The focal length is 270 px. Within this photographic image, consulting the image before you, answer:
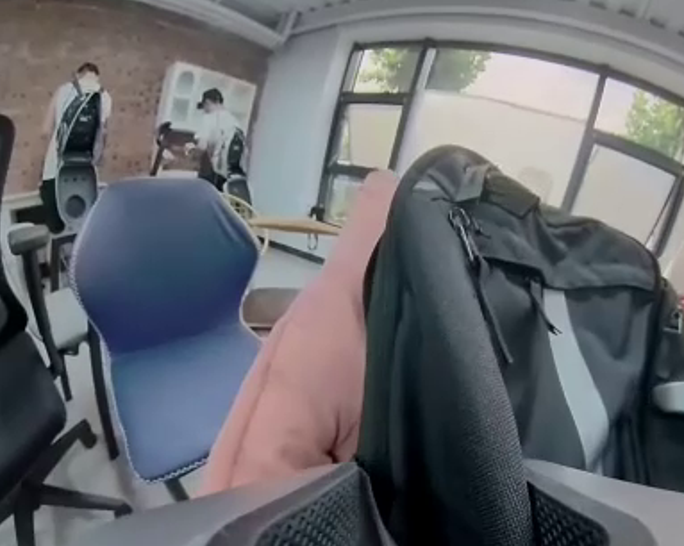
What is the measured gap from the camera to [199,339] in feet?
2.490

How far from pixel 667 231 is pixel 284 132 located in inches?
157.66

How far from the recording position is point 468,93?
224.4cm

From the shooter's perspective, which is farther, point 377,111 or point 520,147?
point 377,111

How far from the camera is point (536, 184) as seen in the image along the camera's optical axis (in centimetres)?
152.1

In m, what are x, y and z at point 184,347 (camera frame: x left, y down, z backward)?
(0.435, 0.180, -0.715)

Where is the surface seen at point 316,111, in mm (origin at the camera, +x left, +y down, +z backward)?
(344, -1773, -2966)

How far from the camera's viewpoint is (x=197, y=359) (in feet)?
2.247

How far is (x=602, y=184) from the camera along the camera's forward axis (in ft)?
5.179

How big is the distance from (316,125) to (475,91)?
1.670 meters

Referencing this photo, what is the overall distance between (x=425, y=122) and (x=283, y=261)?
6.768 feet

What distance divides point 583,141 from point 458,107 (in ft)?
3.879

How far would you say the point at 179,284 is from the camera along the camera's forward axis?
28.17 inches

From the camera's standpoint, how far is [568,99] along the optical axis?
5.511 feet

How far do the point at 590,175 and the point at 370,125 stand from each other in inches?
88.57

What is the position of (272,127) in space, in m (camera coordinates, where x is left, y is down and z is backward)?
(0.911, -1.790, -3.383)

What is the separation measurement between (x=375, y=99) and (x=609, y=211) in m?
2.575

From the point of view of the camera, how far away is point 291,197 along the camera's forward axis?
3288 millimetres

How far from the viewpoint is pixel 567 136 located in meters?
1.733

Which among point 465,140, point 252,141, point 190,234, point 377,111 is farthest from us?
point 252,141

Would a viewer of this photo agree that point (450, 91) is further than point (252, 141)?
No

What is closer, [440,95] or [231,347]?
[231,347]

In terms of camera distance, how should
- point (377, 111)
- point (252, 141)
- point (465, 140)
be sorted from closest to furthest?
1. point (465, 140)
2. point (377, 111)
3. point (252, 141)
